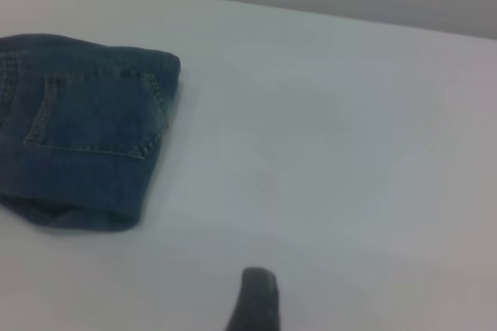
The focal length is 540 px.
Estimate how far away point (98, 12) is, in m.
0.728
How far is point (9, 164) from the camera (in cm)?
47.1
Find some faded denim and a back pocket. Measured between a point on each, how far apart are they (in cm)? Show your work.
Faded denim: pixel (53, 121), depth: about 51.1 cm
Back pocket: pixel (109, 109), depth: about 53.1 cm
Offset in the image plane: about 5.1 cm
Depth offset = 53.1 - 51.1 = 2.0 cm
Total distance = sqrt(offset in the image plane^2 + depth offset^2) = sqrt(5.1^2 + 2.0^2) = 5.5 cm
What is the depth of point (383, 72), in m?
0.657
